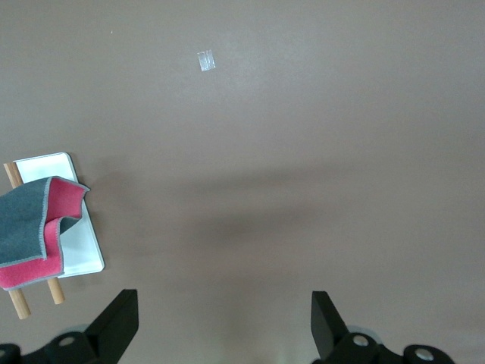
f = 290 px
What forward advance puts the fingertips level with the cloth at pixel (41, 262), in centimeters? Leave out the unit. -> 29
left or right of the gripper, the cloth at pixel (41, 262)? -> left
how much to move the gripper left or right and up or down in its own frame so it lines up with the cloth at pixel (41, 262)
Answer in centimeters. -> left by 31, then down by 8
